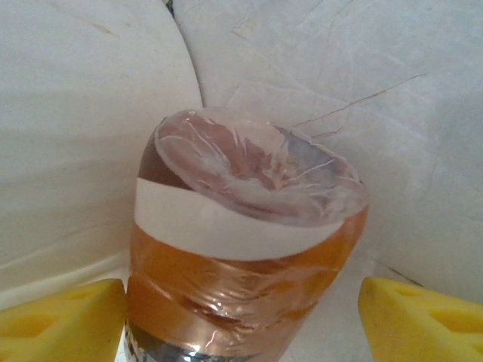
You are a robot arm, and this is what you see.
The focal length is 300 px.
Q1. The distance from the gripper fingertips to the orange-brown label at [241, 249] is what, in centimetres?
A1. approx. 3.6 cm

